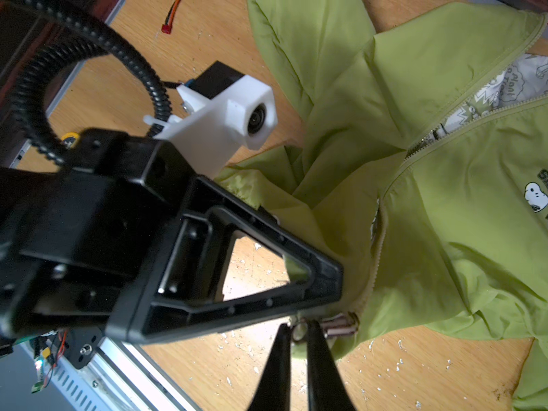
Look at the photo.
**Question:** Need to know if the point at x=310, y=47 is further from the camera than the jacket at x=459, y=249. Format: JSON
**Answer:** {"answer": true}

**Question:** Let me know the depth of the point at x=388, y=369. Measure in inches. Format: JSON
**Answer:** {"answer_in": 11.8}

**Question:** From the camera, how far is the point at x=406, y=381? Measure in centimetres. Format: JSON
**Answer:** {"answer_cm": 29.4}

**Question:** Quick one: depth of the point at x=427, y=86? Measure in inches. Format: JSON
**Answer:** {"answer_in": 10.7}

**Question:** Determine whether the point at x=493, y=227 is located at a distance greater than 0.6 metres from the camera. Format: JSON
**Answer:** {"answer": false}

